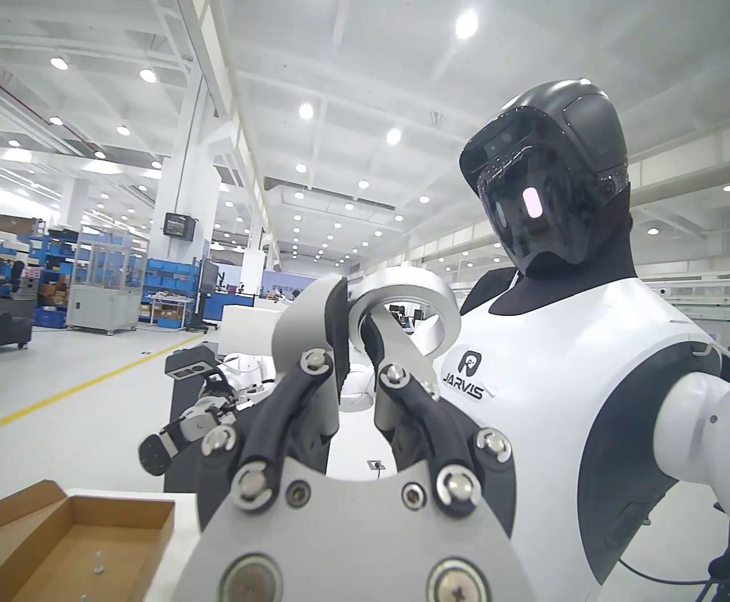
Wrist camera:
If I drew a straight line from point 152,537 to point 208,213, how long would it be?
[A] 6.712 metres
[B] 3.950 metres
A
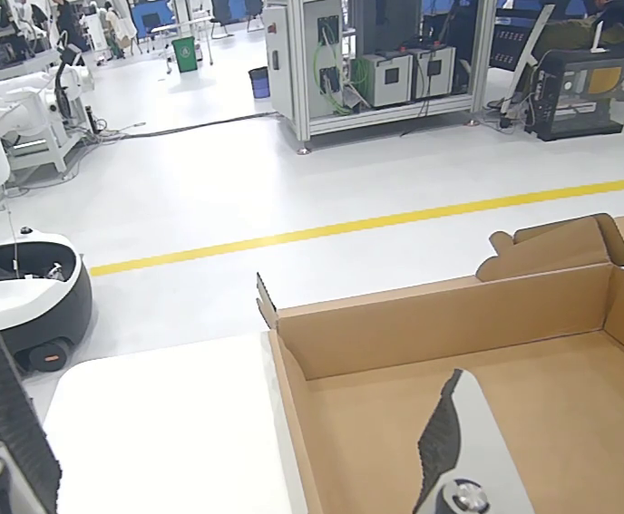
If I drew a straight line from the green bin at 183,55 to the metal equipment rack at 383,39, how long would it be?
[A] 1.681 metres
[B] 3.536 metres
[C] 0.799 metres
B
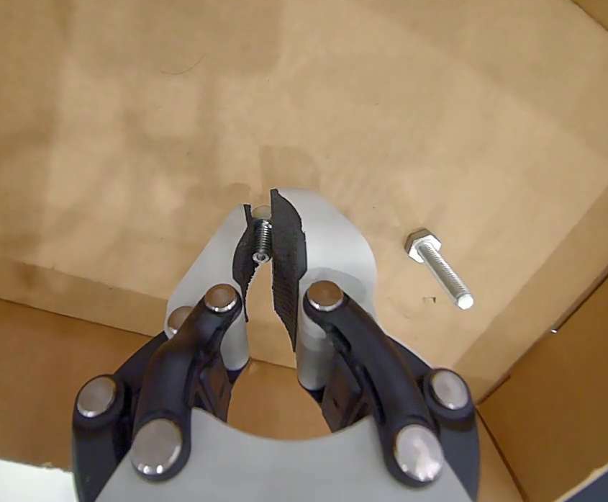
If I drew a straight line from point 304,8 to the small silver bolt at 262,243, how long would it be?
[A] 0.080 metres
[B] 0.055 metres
A
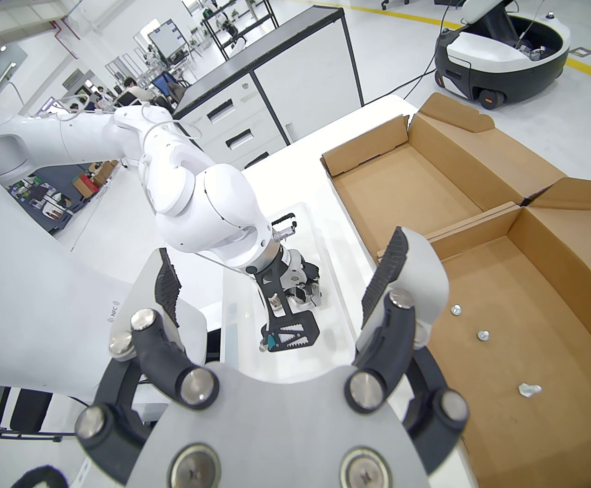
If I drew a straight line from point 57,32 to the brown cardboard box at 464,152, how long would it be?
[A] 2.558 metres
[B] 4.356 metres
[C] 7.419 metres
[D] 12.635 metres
C
